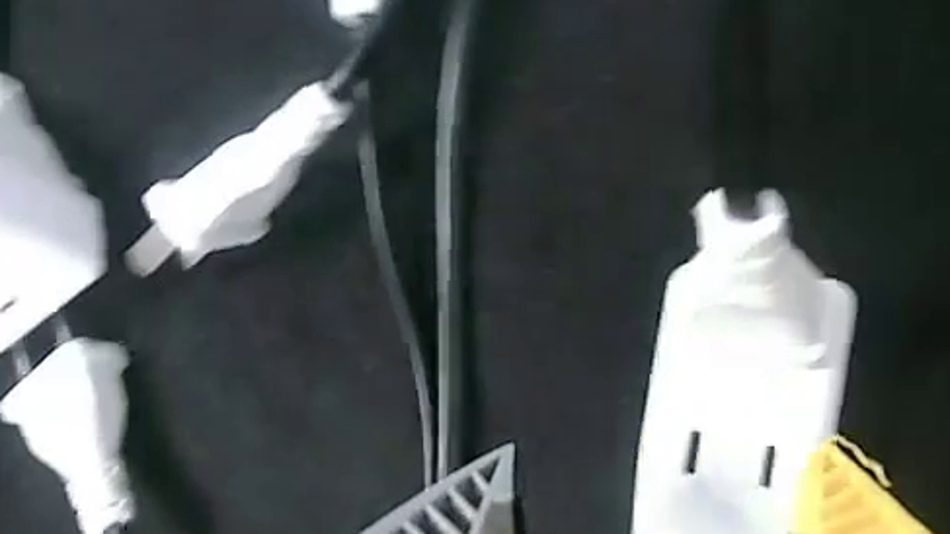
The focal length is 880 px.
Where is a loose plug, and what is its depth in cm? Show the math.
Location: (237, 190)
Opposite edges: (217, 148), (269, 226)
Size in pixels = sqrt((269 - 217)^2 + (226 - 148)^2) = 94 px
Real size ≈ 1.8 cm
Distance = focal length * real size / size in pixels = 880 * 1.8 / 94 = 16.9 cm
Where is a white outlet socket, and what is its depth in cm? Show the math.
Location: (738, 404)
Opposite edges: (649, 388), (837, 421)
Size in pixels = sqrt((837 - 649)^2 + (421 - 388)^2) = 191 px
Real size ≈ 3.2 cm
Distance = focal length * real size / size in pixels = 880 * 3.2 / 191 = 14.7 cm
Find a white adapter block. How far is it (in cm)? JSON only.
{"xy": [22, 256], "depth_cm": 18.3}
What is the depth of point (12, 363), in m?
0.196
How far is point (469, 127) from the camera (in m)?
0.175
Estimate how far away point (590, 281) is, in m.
0.168
